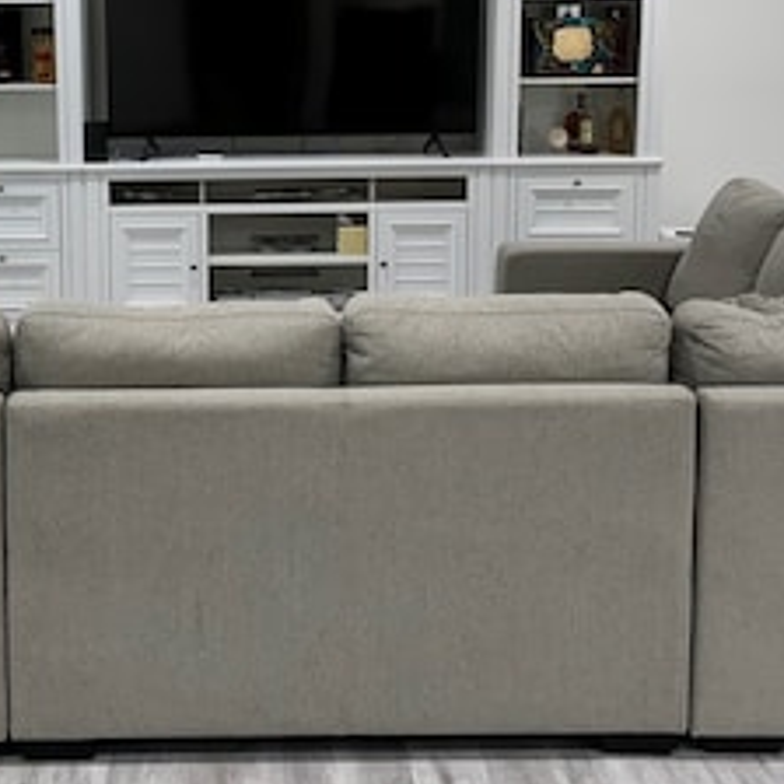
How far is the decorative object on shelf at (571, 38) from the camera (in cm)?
584.8
